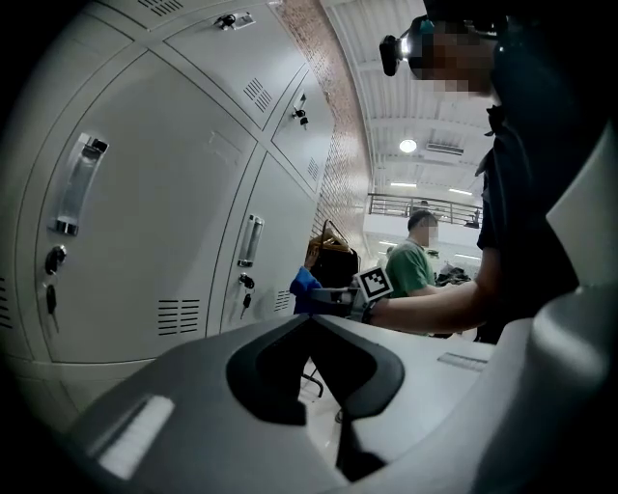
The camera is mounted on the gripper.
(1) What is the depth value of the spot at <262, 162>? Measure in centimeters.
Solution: 28.3 centimeters
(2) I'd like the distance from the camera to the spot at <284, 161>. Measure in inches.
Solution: 13.5 inches
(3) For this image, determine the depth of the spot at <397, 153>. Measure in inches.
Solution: 167.7 inches
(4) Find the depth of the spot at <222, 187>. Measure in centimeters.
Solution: 21.9 centimeters
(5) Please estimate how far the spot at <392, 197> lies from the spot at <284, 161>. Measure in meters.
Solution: 6.462 meters
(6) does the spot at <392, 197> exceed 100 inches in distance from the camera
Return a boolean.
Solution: true
